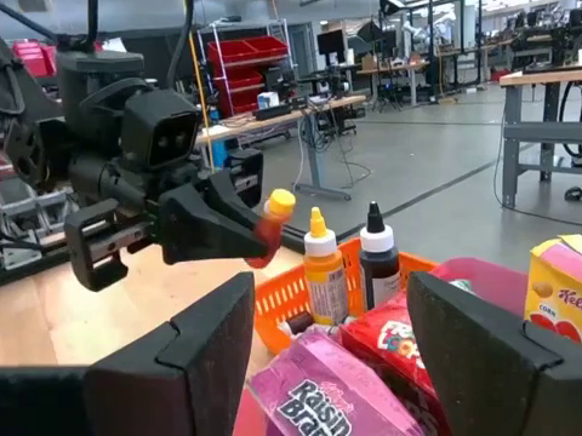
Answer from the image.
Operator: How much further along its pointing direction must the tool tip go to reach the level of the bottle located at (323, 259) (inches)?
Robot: 8.1 in
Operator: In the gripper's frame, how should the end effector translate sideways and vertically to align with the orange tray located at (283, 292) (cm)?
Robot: left by 1.9 cm; down by 13.6 cm
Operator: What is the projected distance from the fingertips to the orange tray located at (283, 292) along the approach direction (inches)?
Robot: 8.8 in
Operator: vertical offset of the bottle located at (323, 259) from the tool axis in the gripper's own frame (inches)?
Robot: down by 3.7 in
